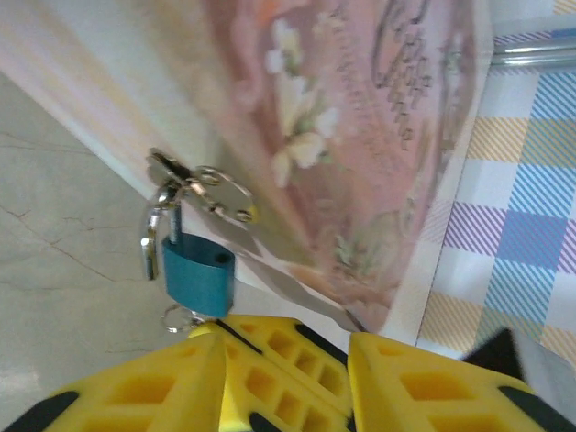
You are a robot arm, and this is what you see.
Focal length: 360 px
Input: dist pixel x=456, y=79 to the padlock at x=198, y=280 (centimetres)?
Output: About 17 centimetres, straight-line.
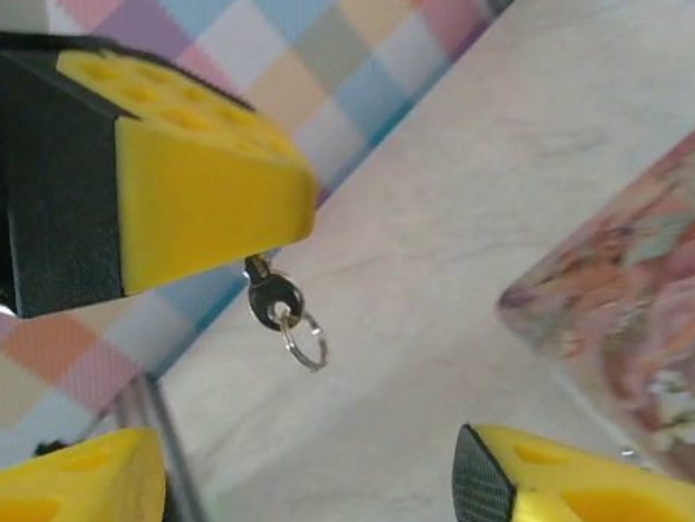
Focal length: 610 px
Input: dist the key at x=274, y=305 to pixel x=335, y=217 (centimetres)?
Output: About 60 centimetres, straight-line.
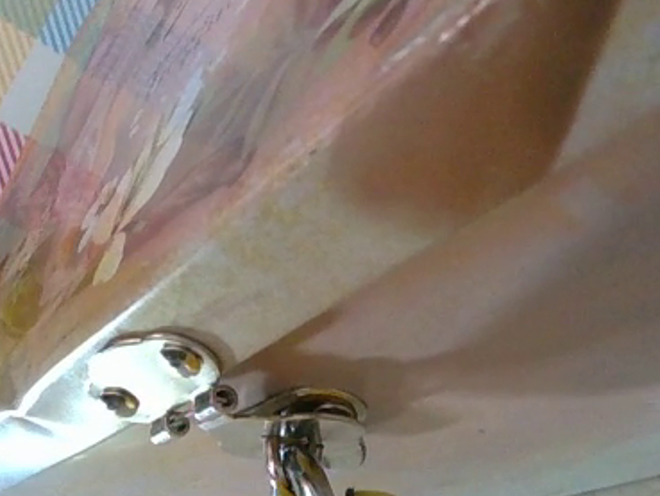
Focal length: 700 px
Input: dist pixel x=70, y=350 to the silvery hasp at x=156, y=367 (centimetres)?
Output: About 1 centimetre, straight-line.
